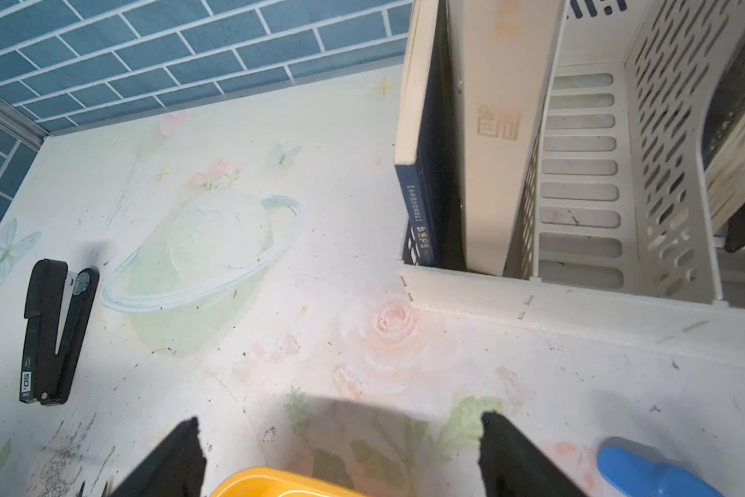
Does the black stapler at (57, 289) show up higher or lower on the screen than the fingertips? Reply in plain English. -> In the picture, the black stapler at (57, 289) appears higher than the fingertips.
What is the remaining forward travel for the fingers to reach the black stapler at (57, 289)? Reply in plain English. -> Looking down the gripper's axis, the fingertips are behind the black stapler at (57, 289) by 27.2 cm.
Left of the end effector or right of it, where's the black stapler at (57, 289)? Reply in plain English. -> To line up with the black stapler at (57, 289), the gripper must shift left.
